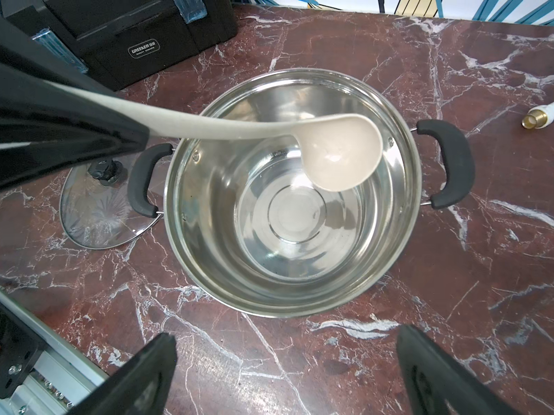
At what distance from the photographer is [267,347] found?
0.29 meters

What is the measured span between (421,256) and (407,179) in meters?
0.13

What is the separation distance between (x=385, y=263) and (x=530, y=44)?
466 millimetres

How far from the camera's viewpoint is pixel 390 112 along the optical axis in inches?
9.23

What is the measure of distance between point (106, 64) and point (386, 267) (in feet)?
1.98

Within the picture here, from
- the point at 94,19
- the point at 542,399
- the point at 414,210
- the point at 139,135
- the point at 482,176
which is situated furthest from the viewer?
the point at 94,19

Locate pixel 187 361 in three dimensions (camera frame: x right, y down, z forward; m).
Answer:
(-0.114, 0.185, 0.307)

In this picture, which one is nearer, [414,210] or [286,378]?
[414,210]

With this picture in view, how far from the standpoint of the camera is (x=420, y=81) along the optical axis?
37.8 centimetres

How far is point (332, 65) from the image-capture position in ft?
1.41

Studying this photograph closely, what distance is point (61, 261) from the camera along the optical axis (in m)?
0.40

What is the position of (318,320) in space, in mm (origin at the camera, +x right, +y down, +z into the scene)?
(52, 131, 291)

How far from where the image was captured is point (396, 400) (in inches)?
9.79

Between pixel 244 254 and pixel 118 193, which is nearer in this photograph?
pixel 244 254

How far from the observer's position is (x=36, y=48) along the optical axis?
0.09m

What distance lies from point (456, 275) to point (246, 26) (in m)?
0.59

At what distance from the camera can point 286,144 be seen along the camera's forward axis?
0.35m

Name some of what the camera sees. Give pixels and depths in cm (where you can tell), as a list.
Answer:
- shiny round stainless-steel pot [210,259]: 25.7 cm
- clear round glass lid [98,222]
